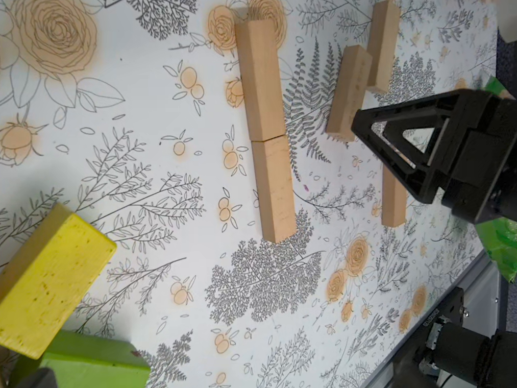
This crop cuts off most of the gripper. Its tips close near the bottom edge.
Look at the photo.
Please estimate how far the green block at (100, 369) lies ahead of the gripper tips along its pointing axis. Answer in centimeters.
Looks like 5.4 cm.
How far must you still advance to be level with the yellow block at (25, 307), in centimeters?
About 4.9 cm along the axis.
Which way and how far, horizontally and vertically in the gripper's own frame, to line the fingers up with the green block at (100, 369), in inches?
Go 2.4 in left and 2.6 in down.
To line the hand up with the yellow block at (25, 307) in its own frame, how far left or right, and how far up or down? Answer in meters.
It's 0.084 m left and 0.023 m down.
